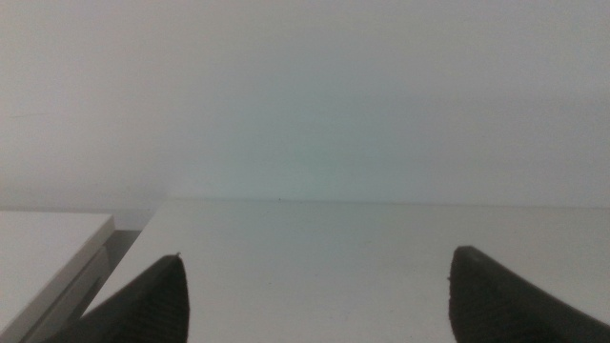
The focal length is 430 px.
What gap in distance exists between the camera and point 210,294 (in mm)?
442

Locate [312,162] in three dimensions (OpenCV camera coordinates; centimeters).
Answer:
(0.4, -1.7, 63.4)

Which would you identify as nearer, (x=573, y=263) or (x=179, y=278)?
(x=179, y=278)

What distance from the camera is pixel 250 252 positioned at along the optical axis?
1.701 ft

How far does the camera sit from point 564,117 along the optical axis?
61.4 centimetres

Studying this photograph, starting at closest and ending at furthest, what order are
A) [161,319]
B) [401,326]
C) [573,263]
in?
[161,319] → [401,326] → [573,263]

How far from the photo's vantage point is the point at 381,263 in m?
0.502

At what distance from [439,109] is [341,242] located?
23.7cm

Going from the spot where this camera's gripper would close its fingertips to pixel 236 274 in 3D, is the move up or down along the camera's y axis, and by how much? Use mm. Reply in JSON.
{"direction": "down", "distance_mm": 83}

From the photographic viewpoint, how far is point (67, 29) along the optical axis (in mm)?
566

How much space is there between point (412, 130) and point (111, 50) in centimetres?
42.6

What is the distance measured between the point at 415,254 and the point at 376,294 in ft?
0.322

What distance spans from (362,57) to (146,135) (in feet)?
1.066

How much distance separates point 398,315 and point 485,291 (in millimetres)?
344

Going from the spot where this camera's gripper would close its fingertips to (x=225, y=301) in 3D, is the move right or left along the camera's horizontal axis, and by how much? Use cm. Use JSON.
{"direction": "left", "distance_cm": 8.8}

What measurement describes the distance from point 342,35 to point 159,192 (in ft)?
1.165

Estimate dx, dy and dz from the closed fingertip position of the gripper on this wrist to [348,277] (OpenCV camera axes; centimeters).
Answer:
(3.9, 8.6, 35.5)

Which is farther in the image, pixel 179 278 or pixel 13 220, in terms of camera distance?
pixel 13 220

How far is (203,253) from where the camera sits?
0.514 meters

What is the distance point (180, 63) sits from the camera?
0.583 metres

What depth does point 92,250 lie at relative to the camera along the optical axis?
0.540m

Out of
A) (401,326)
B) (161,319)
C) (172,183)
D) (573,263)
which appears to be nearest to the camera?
(161,319)

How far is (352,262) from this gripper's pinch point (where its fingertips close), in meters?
0.394

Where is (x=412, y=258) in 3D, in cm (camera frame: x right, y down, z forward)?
(12.2, 10.1, 51.3)

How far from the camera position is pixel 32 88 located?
1.954ft

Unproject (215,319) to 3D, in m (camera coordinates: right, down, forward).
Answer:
(-0.088, 0.137, 0.407)
